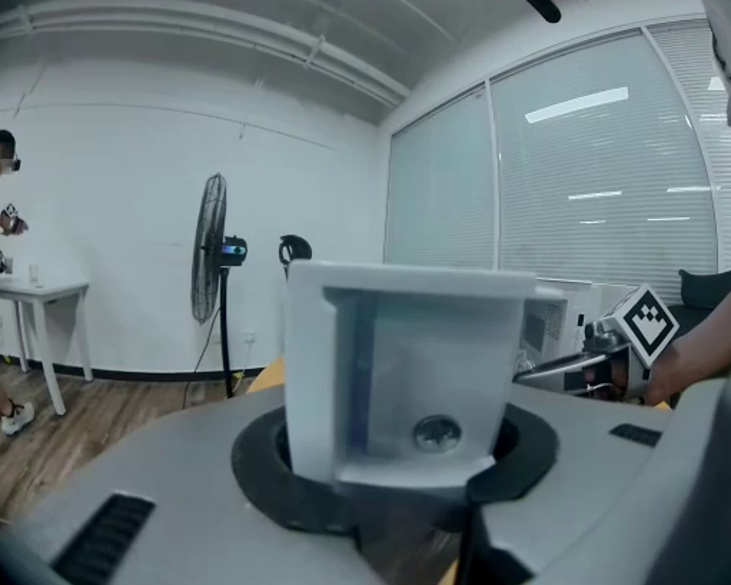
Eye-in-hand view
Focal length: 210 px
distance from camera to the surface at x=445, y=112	4 feet.
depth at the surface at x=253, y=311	6 feet.
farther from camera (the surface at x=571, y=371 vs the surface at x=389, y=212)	The surface at x=389, y=212.
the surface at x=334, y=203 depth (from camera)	6 feet.
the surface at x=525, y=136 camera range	3 feet.
